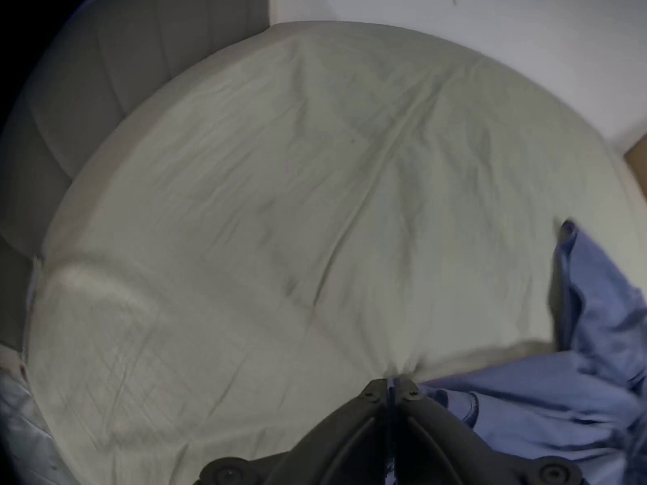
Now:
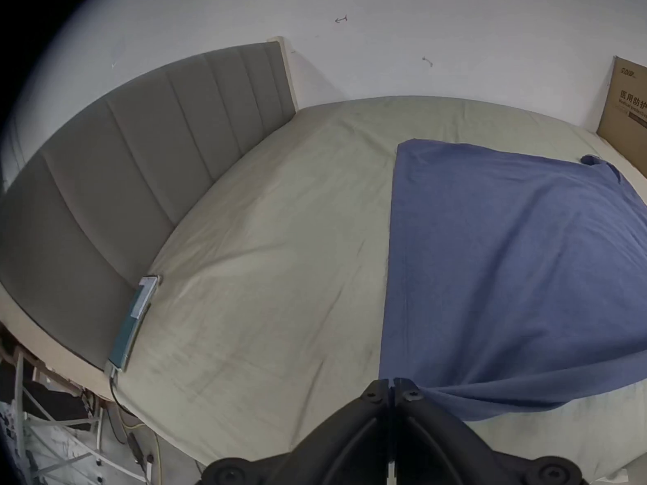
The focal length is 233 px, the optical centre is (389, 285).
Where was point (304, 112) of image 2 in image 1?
[276, 27]
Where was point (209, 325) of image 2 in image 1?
out of view
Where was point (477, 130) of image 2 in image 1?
[473, 93]
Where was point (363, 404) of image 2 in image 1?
on the gripper
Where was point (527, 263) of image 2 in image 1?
hidden
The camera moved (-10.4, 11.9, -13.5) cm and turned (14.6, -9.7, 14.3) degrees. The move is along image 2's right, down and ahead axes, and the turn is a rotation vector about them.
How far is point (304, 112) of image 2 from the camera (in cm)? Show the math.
In image 1: (276, 27)
Lens distortion: too large to triangulate
Depth by eye ≈ 74.0 cm
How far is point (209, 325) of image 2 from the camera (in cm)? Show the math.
In image 1: out of view, so can't triangulate
Depth by eye ≈ 20.6 cm
